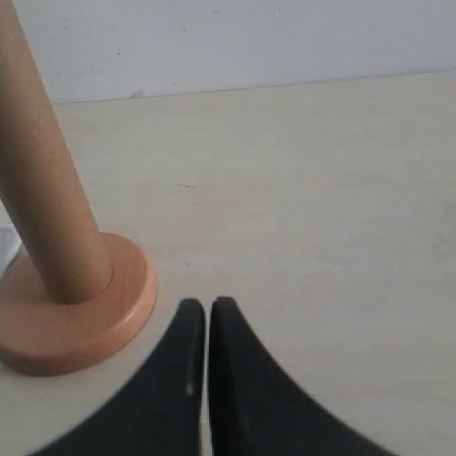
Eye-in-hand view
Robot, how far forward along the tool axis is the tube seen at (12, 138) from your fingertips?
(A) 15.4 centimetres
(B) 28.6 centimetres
(A) 15.4 centimetres
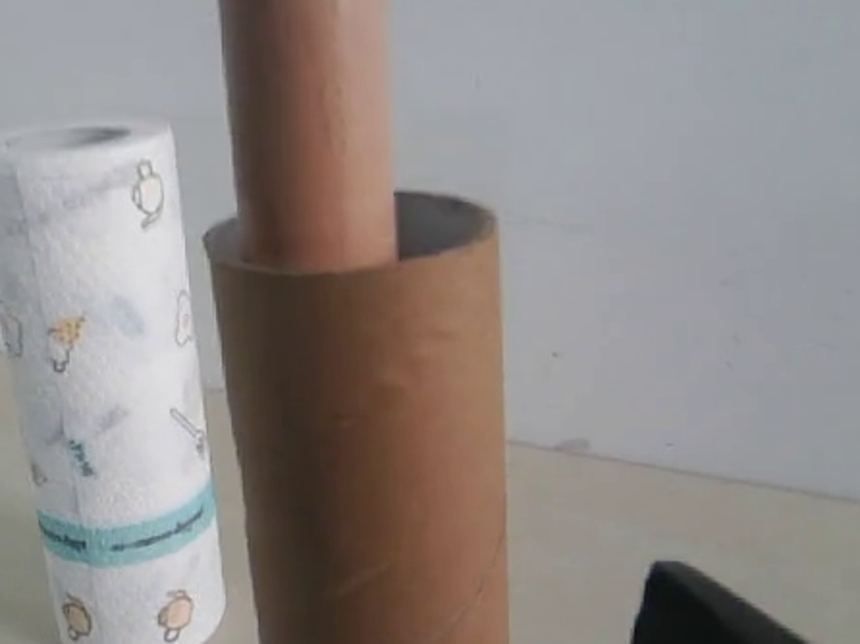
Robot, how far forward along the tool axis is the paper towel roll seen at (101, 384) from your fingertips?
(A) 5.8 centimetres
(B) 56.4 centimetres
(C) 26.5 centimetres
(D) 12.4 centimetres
(C) 26.5 centimetres
